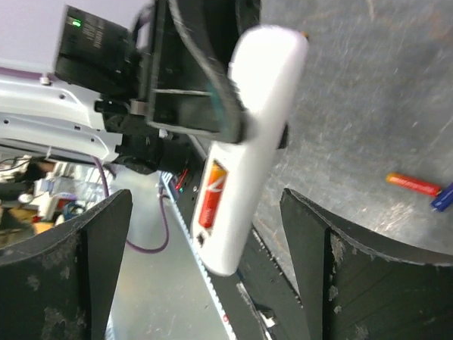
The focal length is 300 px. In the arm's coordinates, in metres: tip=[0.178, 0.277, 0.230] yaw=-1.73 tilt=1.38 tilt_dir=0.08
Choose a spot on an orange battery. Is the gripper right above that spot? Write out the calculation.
Orange battery: pixel (212, 192)
Going straight down, the gripper lands at: (229, 199)
Offset right in the picture ≈ -0.013 m
Offset up in the picture ≈ 0.006 m
Picture right, in the arm's axes = (cos(yaw), sin(yaw)) = (cos(-1.73), sin(-1.73)) = (-0.159, -0.987)
Picture up, in the arm's axes = (-sin(yaw), cos(yaw)) = (0.987, -0.159)
Move = offset right * picture right + offset up * picture up = -0.013 * (-0.159, -0.987) + 0.006 * (0.987, -0.159) = (0.008, 0.012) m
New position = tip + move = (0.178, 0.277) + (0.008, 0.012) = (0.186, 0.289) m
Length of the move = sqrt(0.008^2 + 0.012^2) = 0.014 m
Lined up (within 0.02 m)? 0.014 < 0.02, so yes
